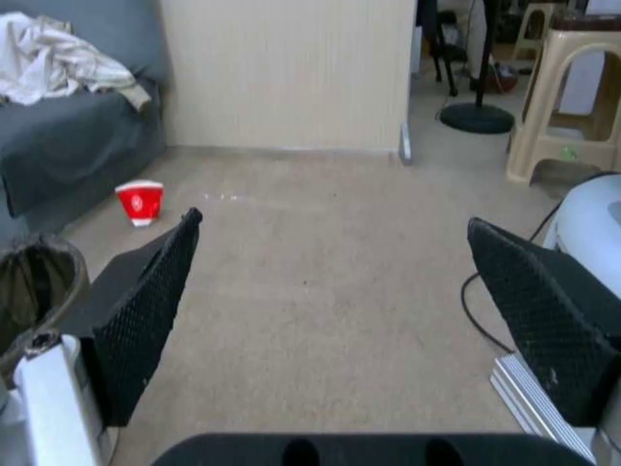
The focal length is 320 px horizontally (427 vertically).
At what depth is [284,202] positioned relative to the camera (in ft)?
3.800

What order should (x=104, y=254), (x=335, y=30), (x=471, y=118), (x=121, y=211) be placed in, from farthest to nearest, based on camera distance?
(x=471, y=118)
(x=335, y=30)
(x=121, y=211)
(x=104, y=254)

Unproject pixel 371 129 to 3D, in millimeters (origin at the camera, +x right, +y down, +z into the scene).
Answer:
(275, -362, 1465)

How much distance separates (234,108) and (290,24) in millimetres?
389

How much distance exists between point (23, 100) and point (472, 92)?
2.430 metres

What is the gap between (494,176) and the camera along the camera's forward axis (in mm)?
1274

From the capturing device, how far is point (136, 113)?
129.0 cm

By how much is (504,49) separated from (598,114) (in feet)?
8.920

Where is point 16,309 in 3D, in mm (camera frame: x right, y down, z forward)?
(-501, 96, 530)

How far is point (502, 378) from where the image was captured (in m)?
0.567

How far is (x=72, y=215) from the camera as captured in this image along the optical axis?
1091 millimetres

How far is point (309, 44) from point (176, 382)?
3.754ft

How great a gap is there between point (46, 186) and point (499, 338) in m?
1.280

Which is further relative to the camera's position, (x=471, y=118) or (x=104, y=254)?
(x=471, y=118)

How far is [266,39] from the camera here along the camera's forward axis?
137.5cm

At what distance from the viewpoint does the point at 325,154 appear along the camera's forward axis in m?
1.483

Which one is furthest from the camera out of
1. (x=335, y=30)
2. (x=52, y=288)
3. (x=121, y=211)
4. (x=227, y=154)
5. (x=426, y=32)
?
(x=426, y=32)

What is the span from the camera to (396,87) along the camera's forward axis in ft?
4.556

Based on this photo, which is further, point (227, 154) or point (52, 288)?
point (227, 154)

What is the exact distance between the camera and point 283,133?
1.518m

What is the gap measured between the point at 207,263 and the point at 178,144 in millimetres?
878

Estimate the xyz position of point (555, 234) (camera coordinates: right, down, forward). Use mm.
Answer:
(512, 2, 659)
